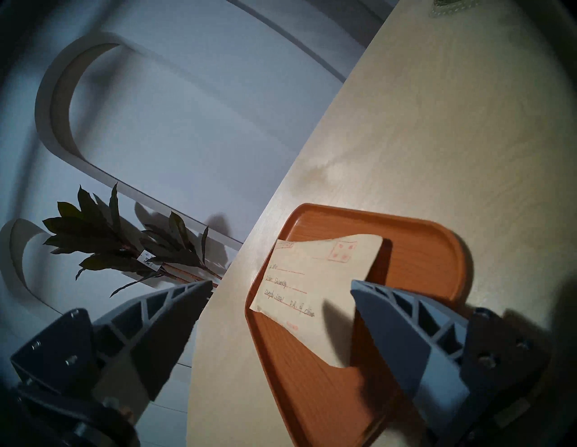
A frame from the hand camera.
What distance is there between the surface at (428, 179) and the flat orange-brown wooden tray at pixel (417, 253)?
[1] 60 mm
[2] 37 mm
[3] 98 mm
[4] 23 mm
[1] 60 mm
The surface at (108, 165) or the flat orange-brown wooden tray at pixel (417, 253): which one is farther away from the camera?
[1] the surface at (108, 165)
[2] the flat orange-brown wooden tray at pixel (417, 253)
[1] the surface at (108, 165)
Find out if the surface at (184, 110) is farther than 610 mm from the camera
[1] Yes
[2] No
[1] Yes
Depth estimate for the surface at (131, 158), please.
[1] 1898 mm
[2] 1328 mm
[2] 1328 mm
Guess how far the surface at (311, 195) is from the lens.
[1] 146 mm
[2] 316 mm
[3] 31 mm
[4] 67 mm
[2] 316 mm
